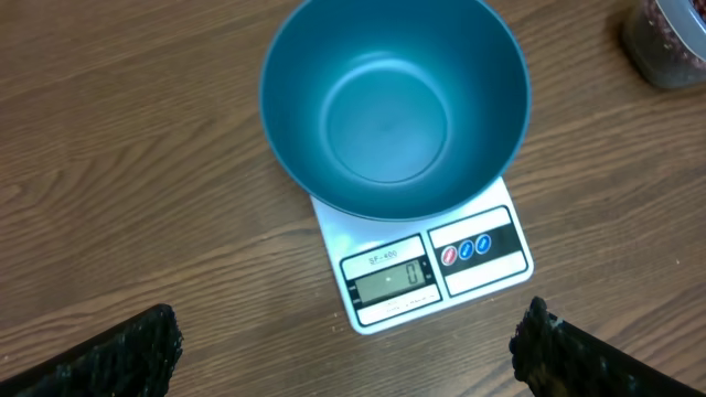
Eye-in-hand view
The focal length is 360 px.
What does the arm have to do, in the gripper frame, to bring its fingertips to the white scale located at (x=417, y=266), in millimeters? Using the gripper's own axes, the move from the fingertips to the white scale located at (x=417, y=266) is 51 mm right, 101 mm down and 161 mm forward.
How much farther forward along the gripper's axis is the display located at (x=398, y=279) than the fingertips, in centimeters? 15.6 cm ahead.
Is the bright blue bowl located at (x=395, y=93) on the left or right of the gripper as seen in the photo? Right, that's it.
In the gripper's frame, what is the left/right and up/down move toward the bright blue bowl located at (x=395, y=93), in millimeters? Aligning the claw with the bright blue bowl located at (x=395, y=93) in the gripper frame takes 34 mm right and 22 mm up.
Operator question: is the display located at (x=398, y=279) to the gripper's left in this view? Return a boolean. false
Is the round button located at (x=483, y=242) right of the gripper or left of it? Right, no doubt.
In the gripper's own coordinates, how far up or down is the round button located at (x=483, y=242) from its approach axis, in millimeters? The up/down offset of the round button located at (x=483, y=242) from the tool axis, in the gripper's own frame, is 84 mm down.
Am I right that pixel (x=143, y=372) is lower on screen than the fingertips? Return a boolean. True.
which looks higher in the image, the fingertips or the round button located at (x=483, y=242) In the image, the round button located at (x=483, y=242) appears higher than the fingertips.
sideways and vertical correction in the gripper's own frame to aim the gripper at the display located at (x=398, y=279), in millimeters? To center the display located at (x=398, y=279) on the tool axis, the gripper moves 36 mm right and 109 mm down.
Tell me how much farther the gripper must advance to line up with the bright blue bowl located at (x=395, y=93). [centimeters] About 22.8 cm along the axis.
